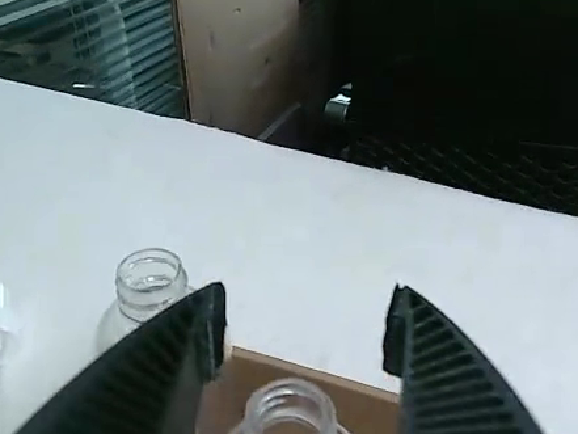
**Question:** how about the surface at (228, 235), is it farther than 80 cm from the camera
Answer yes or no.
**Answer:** no

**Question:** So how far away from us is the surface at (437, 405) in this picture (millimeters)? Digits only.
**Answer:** 94

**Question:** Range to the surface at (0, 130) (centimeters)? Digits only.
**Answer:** 48.0

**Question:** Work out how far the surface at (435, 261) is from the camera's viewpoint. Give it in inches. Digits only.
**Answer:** 14.3

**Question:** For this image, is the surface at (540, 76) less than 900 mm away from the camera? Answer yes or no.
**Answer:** yes

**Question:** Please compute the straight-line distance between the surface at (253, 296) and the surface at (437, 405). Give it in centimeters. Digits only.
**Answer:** 24.1

